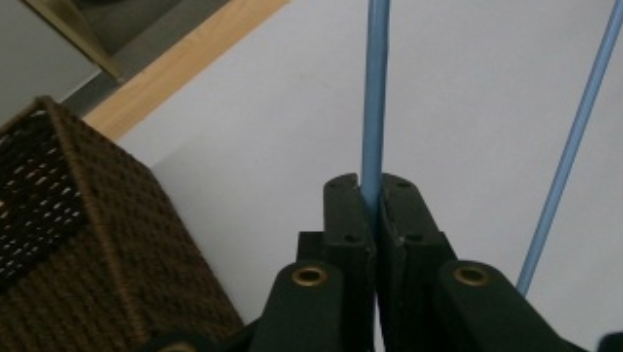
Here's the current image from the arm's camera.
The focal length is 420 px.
> What's the range from the camera to the surface at <178, 51>?
Options: 31.9 centimeters | 50.8 centimeters
50.8 centimeters
> Tell me how far into the scene the surface at <355, 327> sits, measured from the camera.
Options: 4.0 centimeters | 8.1 centimeters
8.1 centimeters
> I'd like the distance from the camera to the basket at <28, 273>.
Options: 97.9 centimeters | 62.3 centimeters | 39.7 centimeters | 153.8 centimeters
39.7 centimeters
> Between the surface at <571, 177> and the surface at <433, 45>, what's closest to the camera?
Options: the surface at <433, 45> | the surface at <571, 177>
the surface at <571, 177>
> Not the pixel distance, the real one: how far is the surface at <265, 236> from the basket at <28, 273>?
Options: 11.2 centimeters | 23.8 centimeters
23.8 centimeters
> Judge whether the surface at <137, 100> lies more than 20 centimeters away from the camera.
Options: Yes | No
Yes
> what depth is the surface at <394, 70> at
Options: 37.1 centimeters | 20.2 centimeters | 125.3 centimeters | 68.2 centimeters
37.1 centimeters
